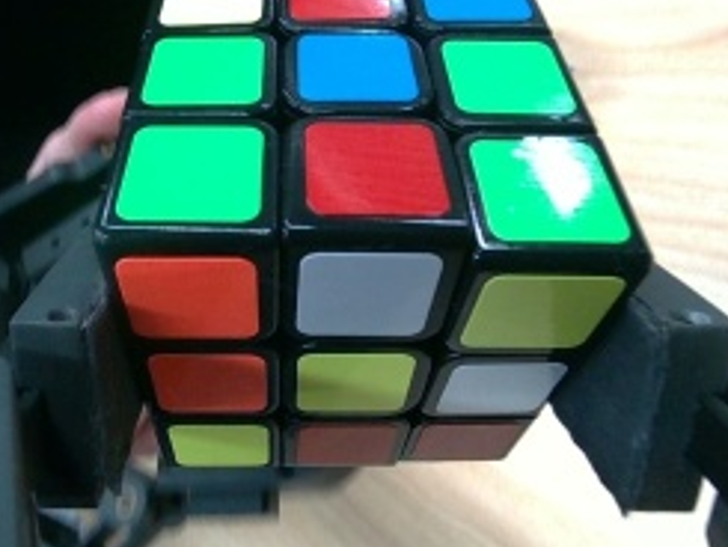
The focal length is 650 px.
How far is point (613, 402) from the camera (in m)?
0.079
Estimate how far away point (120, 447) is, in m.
0.080
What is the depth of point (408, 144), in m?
0.075
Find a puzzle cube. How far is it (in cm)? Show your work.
Location: (372, 248)
Edges: (98, 226), (627, 206)
Size in pixels = √((627 − 98)² + (226 − 206)²) = 529 px
Actual size ≈ 5.8 cm
Distance from the camera = focal length × actual size ÷ size in pixels = 650 × 5.8 ÷ 529 = 7.1 cm
